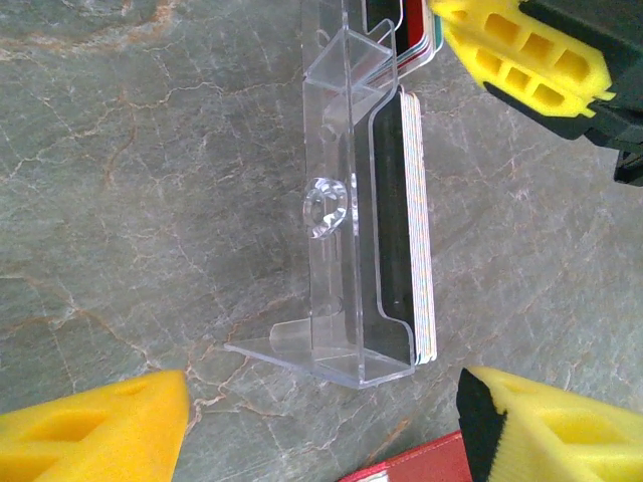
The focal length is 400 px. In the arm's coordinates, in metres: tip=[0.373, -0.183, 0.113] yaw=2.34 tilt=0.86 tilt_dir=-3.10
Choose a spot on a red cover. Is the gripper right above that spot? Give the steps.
Red cover: pixel (438, 461)
Going straight down, the gripper lands at: (186, 349)
Error right in the picture ≈ 0.146 m
Error up in the picture ≈ -0.075 m
Picture right, in the arm's axes = (cos(yaw), sin(yaw)) = (cos(2.34), sin(2.34)) = (-0.696, 0.718)
Picture up, in the arm's axes = (-sin(yaw), cos(yaw)) = (-0.718, -0.696)
Move = error right · picture right + error up · picture up = 0.146 · (-0.696, 0.718) + (-0.075) · (-0.718, -0.696) = (-0.048, 0.157) m
Target = tip + move = (0.373, -0.183) + (-0.048, 0.157) = (0.325, -0.026) m
Distance to move = √((-0.048)² + 0.157²) = 0.164 m
Lined up (within 0.02 m)? 0.164 ≥ 0.02, so no
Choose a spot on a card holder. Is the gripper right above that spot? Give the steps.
Card holder: pixel (385, 190)
Going straight down, the gripper lands at: (186, 349)
Error right in the picture ≈ 0.025 m
Error up in the picture ≈ 0.053 m
Picture right, in the arm's axes = (cos(yaw), sin(yaw)) = (cos(2.34), sin(2.34)) = (-0.696, 0.718)
Picture up, in the arm's axes = (-sin(yaw), cos(yaw)) = (-0.718, -0.696)
Move = error right · picture right + error up · picture up = 0.025 · (-0.696, 0.718) + 0.053 · (-0.718, -0.696) = (-0.055, -0.019) m
Target = tip + move = (0.373, -0.183) + (-0.055, -0.019) = (0.318, -0.202) m
Distance to move = √((-0.055)² + (-0.019)²) = 0.058 m
Lined up (within 0.02 m)? 0.058 ≥ 0.02, so no
